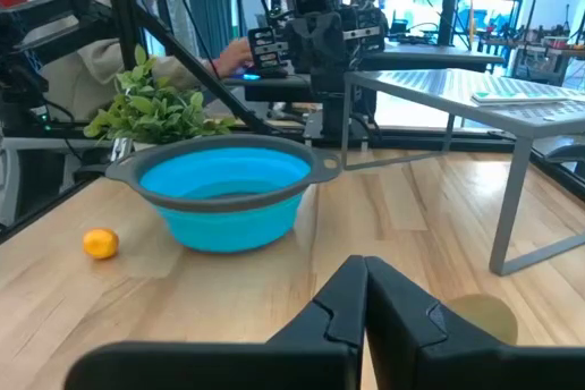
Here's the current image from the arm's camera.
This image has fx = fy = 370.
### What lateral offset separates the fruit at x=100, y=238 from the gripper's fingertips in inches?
Left by 9.6 inches

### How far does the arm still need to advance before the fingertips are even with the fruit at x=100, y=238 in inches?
9.1 inches

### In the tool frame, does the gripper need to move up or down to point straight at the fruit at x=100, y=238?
Down

